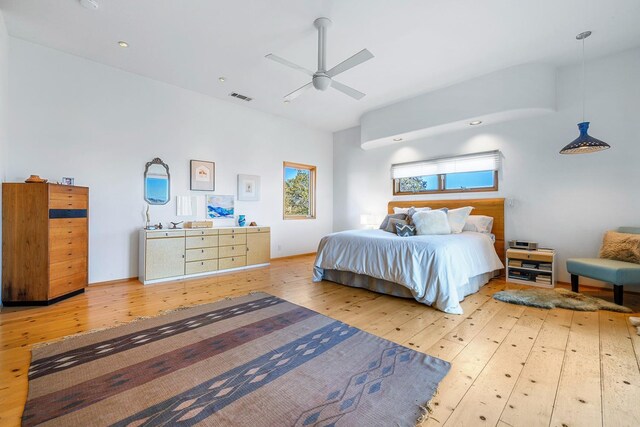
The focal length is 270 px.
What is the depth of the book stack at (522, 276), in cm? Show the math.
Edges: (507, 274), (534, 277)
Real span ~ 38.4 cm
Apparent span = sqrt((534 - 507)**2 + (277 - 274)**2) = 27 px
Distance = focal length * real span / apparent span = 270 * 38.4 / 27 = 384.0 cm
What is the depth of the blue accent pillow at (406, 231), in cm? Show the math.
Edges: (395, 230), (415, 230)
Real span ~ 29.6 cm
Apparent span = 415 - 395 = 20 px
Distance = focal length * real span / apparent span = 270 * 29.6 / 20 = 399.6 cm
